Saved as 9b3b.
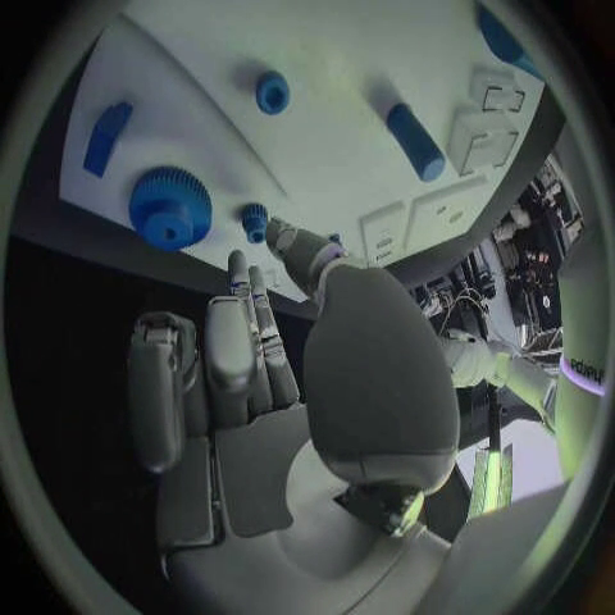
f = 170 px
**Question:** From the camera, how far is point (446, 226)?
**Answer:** ~20.1 centimetres

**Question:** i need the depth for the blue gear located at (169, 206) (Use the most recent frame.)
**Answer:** ~8.1 centimetres

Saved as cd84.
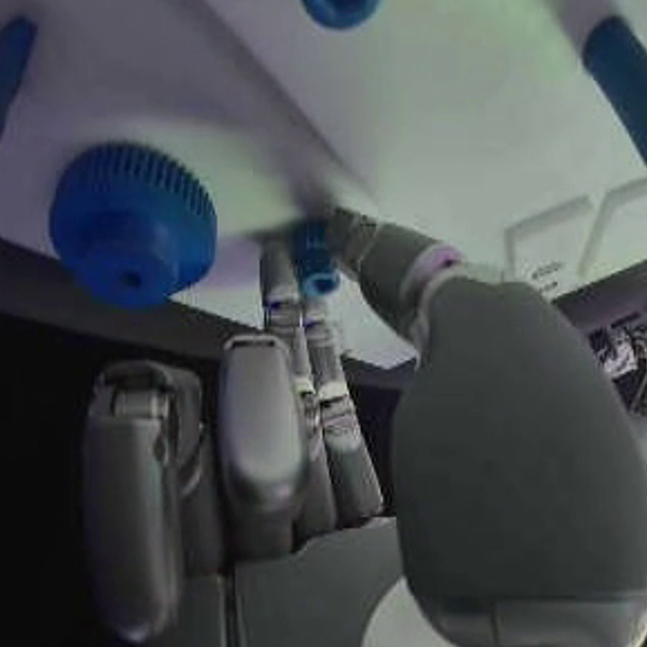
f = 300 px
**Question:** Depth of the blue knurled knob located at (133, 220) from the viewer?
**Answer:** ~8.5 centimetres

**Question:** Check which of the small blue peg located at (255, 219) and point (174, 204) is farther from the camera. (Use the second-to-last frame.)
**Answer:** the small blue peg located at (255, 219)

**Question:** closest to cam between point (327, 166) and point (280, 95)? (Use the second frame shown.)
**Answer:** point (280, 95)

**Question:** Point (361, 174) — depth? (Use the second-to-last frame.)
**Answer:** ~11.2 centimetres

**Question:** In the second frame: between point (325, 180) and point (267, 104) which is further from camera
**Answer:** point (325, 180)

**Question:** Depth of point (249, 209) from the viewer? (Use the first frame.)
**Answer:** ~12.2 centimetres

